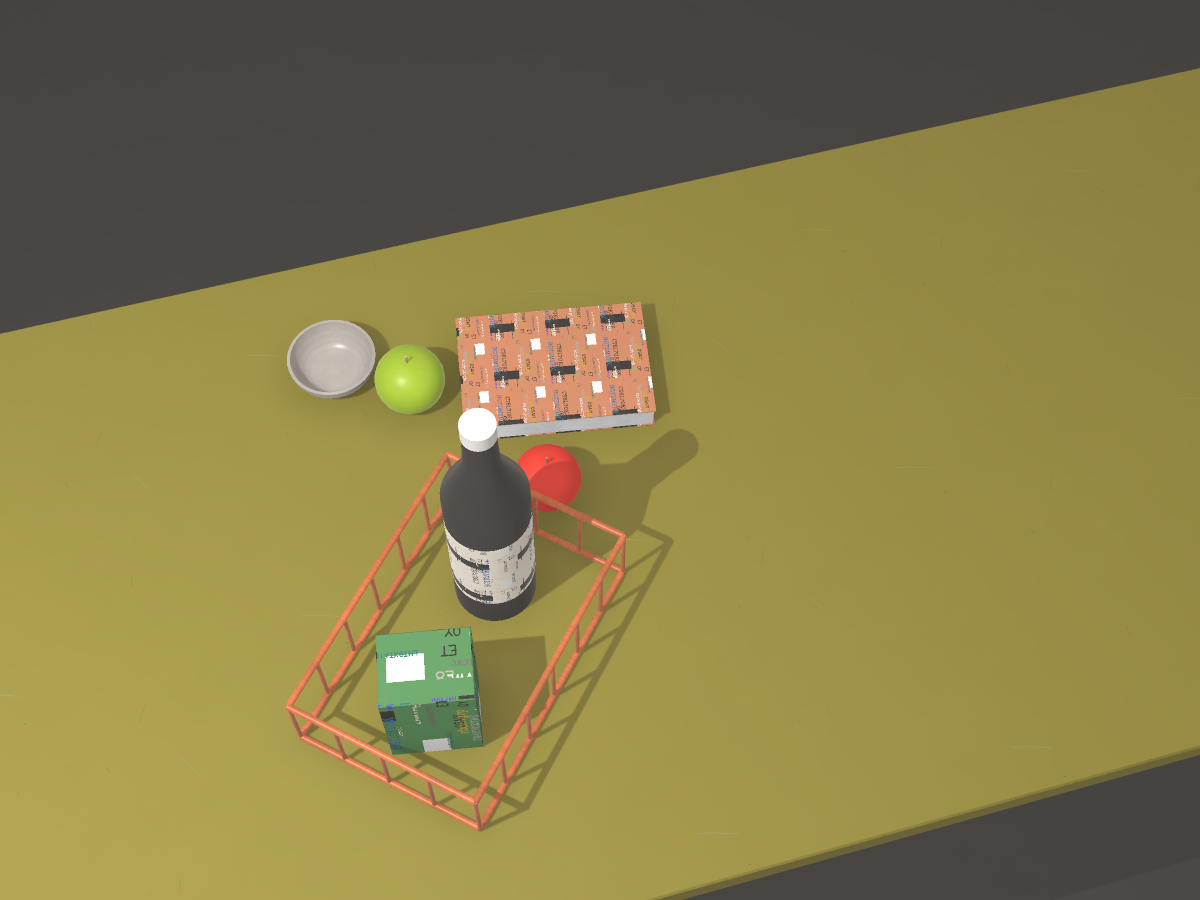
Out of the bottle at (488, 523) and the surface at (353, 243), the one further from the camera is the surface at (353, 243).
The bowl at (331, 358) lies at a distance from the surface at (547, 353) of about 0.7 feet.
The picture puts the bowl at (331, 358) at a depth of 5.6 feet.
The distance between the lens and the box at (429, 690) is 4.6 feet.
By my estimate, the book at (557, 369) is 5.5 feet from the camera.
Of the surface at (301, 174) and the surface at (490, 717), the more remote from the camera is the surface at (301, 174).
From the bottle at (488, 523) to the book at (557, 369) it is 1.0 feet.
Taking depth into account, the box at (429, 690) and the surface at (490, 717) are 0.4 feet apart.
